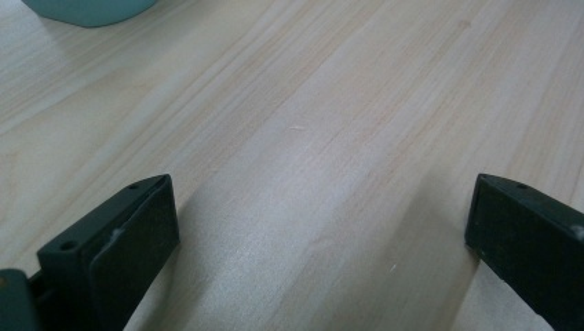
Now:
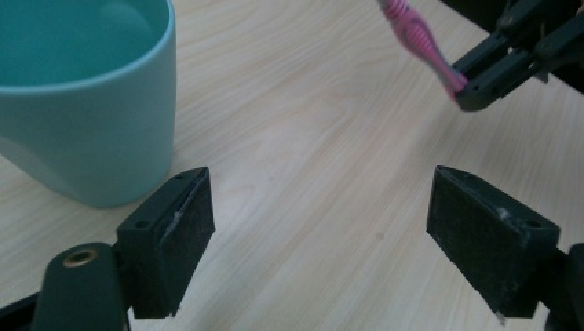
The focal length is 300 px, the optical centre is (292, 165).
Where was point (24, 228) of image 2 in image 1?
[14, 51]
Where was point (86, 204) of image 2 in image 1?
[77, 23]
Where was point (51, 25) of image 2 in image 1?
out of view
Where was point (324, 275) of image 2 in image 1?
[386, 68]
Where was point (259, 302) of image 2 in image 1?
[298, 101]
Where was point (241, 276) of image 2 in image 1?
[271, 76]
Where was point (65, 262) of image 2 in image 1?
on the gripper
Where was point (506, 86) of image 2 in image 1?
moved
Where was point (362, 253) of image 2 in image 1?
[441, 42]
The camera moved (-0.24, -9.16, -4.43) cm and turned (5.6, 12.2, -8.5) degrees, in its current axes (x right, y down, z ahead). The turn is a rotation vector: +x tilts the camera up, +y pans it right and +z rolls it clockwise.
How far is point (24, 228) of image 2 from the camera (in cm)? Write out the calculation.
Match in image 1: (14, 51)
Lens distortion: small
Without the rotation = (14, 51) rotated by (-5.6, -12.2, 8.5) degrees = (-93, 6)
Shift in y = 6 − 228 = -222 px
Pixels from centre = 6 − 165 = -159 px
Depth = (focal length × move down − pixels from centre × move ahead) ÷ shift = (300 × (-9.16) − (-159) × (-4.43)) ÷ (-222) = (-2748 − 704.37) ÷ (-222) = -3452.37 ÷ (-222) = 15.6 cm
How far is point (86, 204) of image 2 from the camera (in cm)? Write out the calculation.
Match in image 1: (77, 23)
Lens distortion: small
Without the rotation = (77, 23) rotated by (-5.6, -12.2, 8.5) degrees = (4, -5)
Shift in y = -5 − 204 = -209 px
Pixels from centre = -5 − 165 = -170 px
Depth = (focal length × move down − pixels from centre × move ahead) ÷ shift = (300 × (-9.16) − (-170) × (-4.43)) ÷ (-209) = (-2748 − 753.1) ÷ (-209) = -3501.1 ÷ (-209) = 16.8 cm
